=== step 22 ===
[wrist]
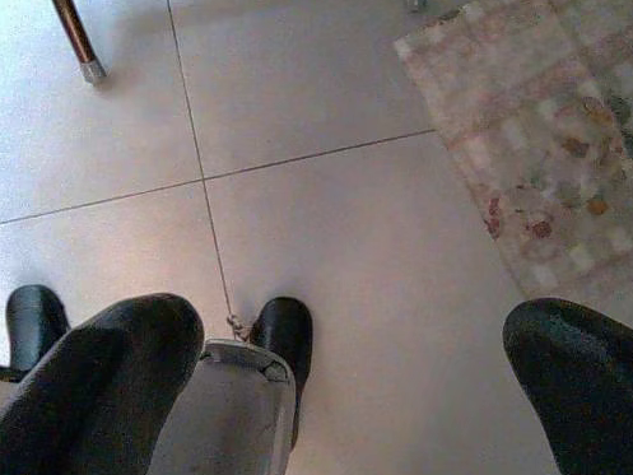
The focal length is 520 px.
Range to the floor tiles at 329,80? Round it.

63 centimeters

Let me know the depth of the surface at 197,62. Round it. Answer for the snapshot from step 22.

63 centimeters

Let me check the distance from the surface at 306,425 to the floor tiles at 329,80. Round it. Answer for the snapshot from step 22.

42 centimeters

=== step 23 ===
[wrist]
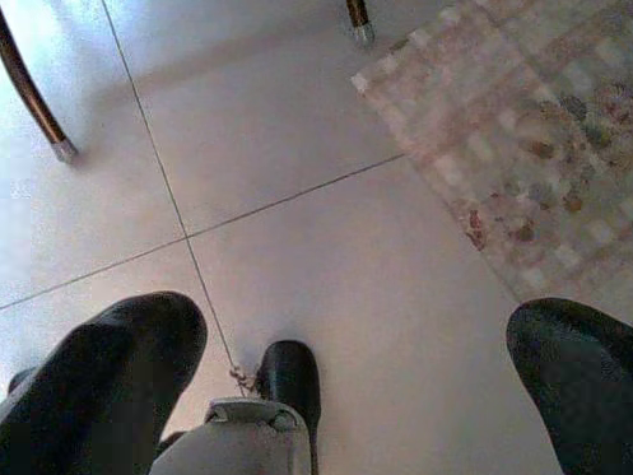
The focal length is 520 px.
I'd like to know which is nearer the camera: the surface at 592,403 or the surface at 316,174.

The surface at 592,403

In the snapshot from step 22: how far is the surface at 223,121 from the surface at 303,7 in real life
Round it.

17 centimeters

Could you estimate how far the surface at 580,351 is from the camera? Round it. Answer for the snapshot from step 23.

8 centimeters

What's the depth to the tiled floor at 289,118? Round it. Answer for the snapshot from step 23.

65 centimeters

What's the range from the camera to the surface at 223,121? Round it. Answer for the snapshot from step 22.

63 centimeters

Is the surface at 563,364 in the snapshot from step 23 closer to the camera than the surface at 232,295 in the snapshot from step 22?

Yep

